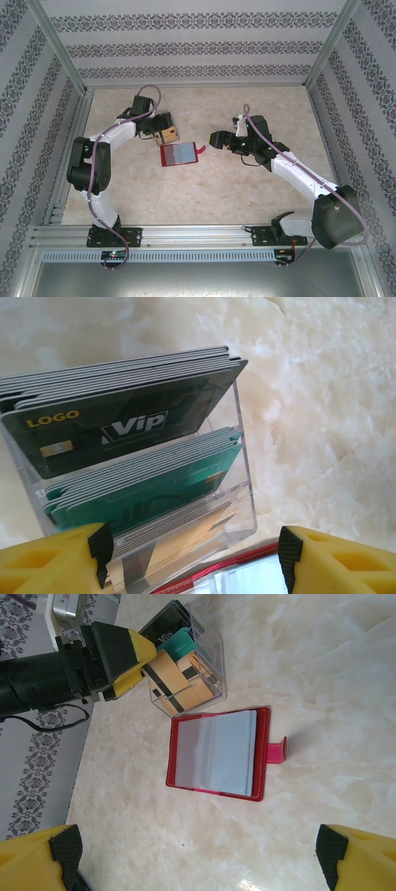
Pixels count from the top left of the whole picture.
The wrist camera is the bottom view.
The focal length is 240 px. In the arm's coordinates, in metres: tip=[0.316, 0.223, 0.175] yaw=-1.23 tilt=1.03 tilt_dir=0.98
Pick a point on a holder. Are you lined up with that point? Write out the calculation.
Holder: at (213, 754)
Going straight down, the gripper lands at: (336, 827)
Error right in the picture ~ -0.123 m
Error up in the picture ~ 0.087 m
Picture right, in the arm's axes = (cos(yaw), sin(yaw)) = (cos(-1.23), sin(-1.23)) = (0.334, -0.942)
Picture up, in the arm's axes = (-sin(yaw), cos(yaw)) = (0.942, 0.334)
Move = error right * picture right + error up * picture up = -0.123 * (0.334, -0.942) + 0.087 * (0.942, 0.334) = (0.041, 0.145) m
Goal = tip + move = (0.316, 0.223) + (0.041, 0.145) = (0.357, 0.368) m
Length of the move = sqrt(0.041**2 + 0.145**2) = 0.151 m
Lined up (within 0.02 m)? 0.151 >= 0.02, so no
